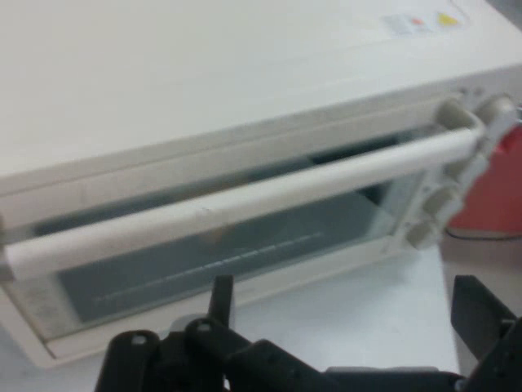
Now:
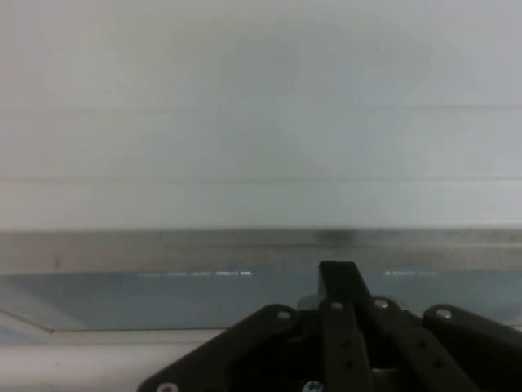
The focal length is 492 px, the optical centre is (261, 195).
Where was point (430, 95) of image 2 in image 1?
[274, 57]
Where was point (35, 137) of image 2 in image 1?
[54, 119]
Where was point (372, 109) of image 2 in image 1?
[246, 69]
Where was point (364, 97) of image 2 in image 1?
[240, 65]
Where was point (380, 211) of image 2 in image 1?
[267, 111]
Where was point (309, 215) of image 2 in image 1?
[231, 120]
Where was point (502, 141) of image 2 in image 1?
[318, 70]
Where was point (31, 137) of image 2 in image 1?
[51, 119]
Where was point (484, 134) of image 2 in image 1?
[307, 69]
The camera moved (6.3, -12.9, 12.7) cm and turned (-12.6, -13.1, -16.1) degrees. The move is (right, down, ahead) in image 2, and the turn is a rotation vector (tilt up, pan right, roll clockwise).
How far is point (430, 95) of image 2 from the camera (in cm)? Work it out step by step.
Same point in image 1: (274, 57)
Lens distortion: small
Corrected for the turn = (274, 57) rotated by (12.6, 13.1, 16.1) degrees = (455, -50)
Shift in y = -50 - 95 = -145 px
Pixels from centre = -50 - 195 = -245 px
Depth = (focal length * move down - pixels from centre * move ahead) / shift = (492 * (-12.9) - (-245) * 12.7) / (-145) = (-6346.8 - (-3111.5)) / (-145) = -3235.3 / (-145) = 22.3 cm
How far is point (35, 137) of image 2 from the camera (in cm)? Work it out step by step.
Same point in image 1: (54, 119)
Lens distortion: small
Corrected for the turn = (54, 119) rotated by (12.6, 13.1, 16.1) degrees = (210, -29)
Shift in x = 210 - 35 = 175 px
Pixels from centre = 210 - 261 = -51 px
Depth = (focal length * move right - pixels from centre * move ahead) / shift = (492 * 6.3 - (-51) * 12.7) / 175 = (3099.6 - (-647.7)) / 175 = 3747.3 / 175 = 21.4 cm
